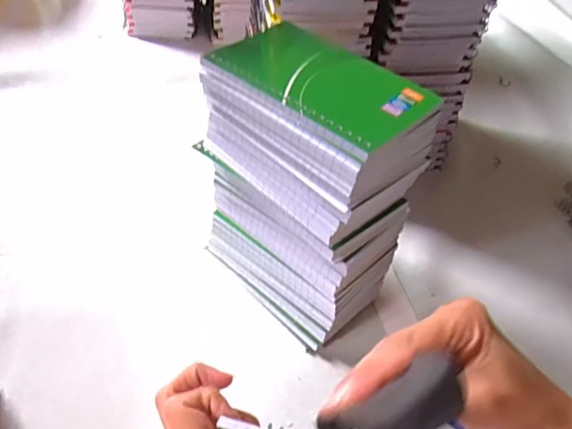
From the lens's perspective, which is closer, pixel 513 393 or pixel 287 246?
pixel 513 393

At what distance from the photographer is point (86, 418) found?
34.6cm

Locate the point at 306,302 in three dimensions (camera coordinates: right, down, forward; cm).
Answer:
(1.5, 6.6, 38.7)

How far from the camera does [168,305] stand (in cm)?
41.5

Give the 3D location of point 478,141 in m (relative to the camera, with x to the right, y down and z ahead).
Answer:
(0.225, -0.085, 0.603)

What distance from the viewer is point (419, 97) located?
0.999 ft

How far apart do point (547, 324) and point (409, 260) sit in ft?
0.408

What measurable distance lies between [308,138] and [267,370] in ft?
0.614

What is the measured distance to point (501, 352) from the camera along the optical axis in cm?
24.5

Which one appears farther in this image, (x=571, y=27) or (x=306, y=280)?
(x=571, y=27)

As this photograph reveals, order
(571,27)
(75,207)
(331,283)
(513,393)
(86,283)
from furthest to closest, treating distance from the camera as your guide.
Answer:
(571,27)
(75,207)
(86,283)
(331,283)
(513,393)

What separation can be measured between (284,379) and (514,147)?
401 millimetres

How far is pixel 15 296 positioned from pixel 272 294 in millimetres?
203

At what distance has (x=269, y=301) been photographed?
40.8cm

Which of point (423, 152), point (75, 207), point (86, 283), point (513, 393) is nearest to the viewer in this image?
point (513, 393)

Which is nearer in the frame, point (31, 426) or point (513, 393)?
point (513, 393)

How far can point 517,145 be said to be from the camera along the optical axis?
1.977ft

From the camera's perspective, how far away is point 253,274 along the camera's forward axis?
41.1 centimetres

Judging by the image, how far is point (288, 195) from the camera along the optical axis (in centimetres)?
33.0

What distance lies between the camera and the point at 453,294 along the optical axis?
1.437 feet

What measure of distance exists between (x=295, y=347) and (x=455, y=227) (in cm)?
20.7

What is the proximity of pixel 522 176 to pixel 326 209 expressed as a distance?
0.349 meters

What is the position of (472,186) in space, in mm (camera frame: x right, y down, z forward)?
(195, -30, 538)
